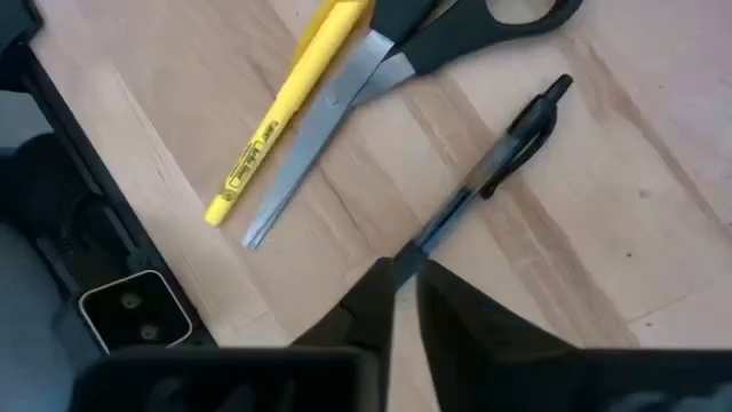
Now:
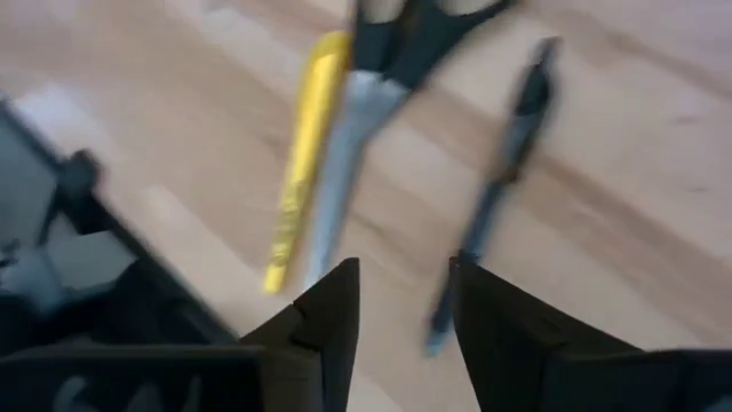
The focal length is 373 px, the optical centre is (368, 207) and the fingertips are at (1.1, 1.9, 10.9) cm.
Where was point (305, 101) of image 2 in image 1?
[314, 38]
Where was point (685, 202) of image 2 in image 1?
[615, 262]
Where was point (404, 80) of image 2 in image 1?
[414, 60]
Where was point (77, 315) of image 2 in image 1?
out of view
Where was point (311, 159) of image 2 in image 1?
[296, 102]
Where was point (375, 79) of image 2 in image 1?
[389, 48]
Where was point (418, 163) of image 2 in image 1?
[401, 144]
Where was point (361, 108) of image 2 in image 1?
[367, 69]
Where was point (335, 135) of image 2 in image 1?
[329, 85]
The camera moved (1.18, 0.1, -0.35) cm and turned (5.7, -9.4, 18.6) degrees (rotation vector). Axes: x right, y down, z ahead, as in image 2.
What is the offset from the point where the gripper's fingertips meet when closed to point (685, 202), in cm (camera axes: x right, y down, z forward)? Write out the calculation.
Same point in image 1: (615, 262)
Lens distortion: small
Without the rotation = (615, 262) rotated by (-5.7, 9.4, -18.6) degrees = (729, 205)
Parallax in x = 729 - 685 = 44 px
Pixels from centre = 729 - 368 = 361 px
Depth = (focal length * move right - pixels from centre * move ahead) / parallax = (373 * 1.18 - 361 * (-0.35)) / 44 = (440.14 - (-126.35)) / 44 = 566.49 / 44 = 12.9 cm
Right of the camera = (x - centre x) * depth / focal length = (685 - 368) * 12.9 / 373 = 11.0 cm
Down from the camera = (y - centre y) * depth / focal length = (202 - 207) * 12.9 / 373 = -0.2 cm
Offset = (right, down, depth) - fingertips = (11.0, -0.2, 12.9) - (1.1, 1.9, 10.9) = (9.9, -2.1, 2.0) cm
Between the fingers? no
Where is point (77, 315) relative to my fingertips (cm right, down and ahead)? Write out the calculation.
Same point in image 1: out of view, so can't triangulate
Estimated depth ≈ 25.8 cm
Right of the camera ≈ -20.4 cm
Down from the camera ≈ 7.5 cm
Offset = (right, down, depth) - fingertips = (-20.4, 7.5, 25.8) - (1.1, 1.9, 10.9) = (-21.5, 5.6, 14.9) cm
Between the fingers? no
